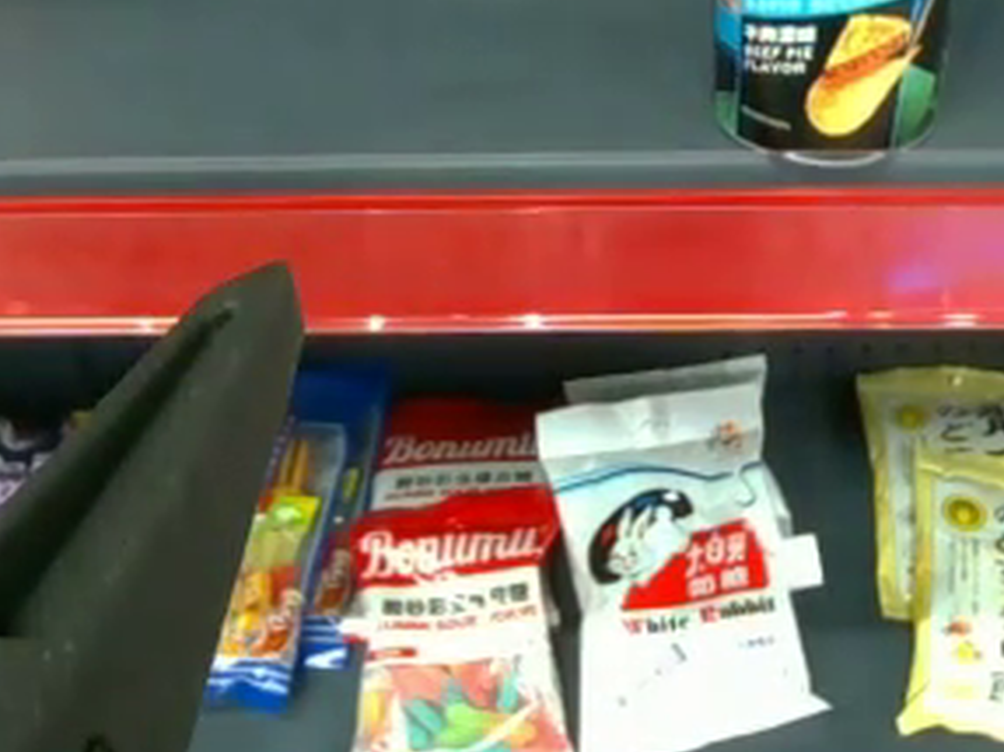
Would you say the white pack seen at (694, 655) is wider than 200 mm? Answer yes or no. no
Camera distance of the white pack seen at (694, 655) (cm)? 65.9 cm
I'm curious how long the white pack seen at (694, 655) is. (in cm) 21.0 cm
